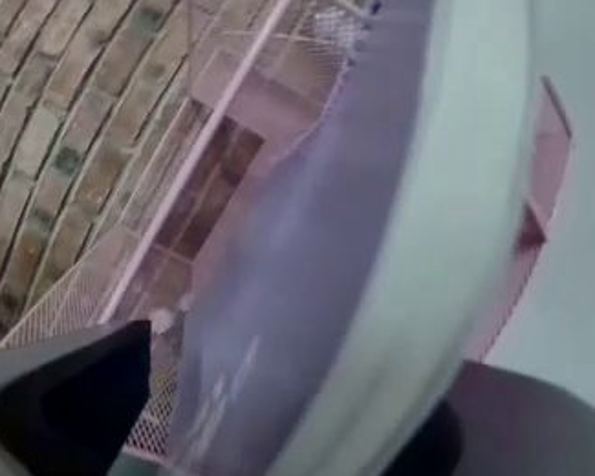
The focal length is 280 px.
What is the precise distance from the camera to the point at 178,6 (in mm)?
297

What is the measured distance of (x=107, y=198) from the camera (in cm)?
34.1

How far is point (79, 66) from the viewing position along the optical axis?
0.266 metres

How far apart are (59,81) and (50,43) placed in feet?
0.222

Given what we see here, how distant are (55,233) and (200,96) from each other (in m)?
0.314

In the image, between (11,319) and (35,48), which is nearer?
(35,48)

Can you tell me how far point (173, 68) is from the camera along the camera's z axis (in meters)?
0.323

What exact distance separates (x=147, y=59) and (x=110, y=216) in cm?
24.7

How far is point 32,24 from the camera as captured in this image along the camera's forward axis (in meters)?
0.211

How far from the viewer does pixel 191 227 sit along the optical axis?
39.6cm

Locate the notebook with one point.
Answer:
[363, 176]

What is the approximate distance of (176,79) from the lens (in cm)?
33.0

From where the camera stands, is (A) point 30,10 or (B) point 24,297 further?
(B) point 24,297

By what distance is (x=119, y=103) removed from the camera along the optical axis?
0.308 m

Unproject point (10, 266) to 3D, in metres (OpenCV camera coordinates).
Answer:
(-0.461, 0.072, 0.307)

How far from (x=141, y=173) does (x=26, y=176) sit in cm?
19.1

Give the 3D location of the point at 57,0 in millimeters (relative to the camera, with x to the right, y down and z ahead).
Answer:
(-339, -354, 216)
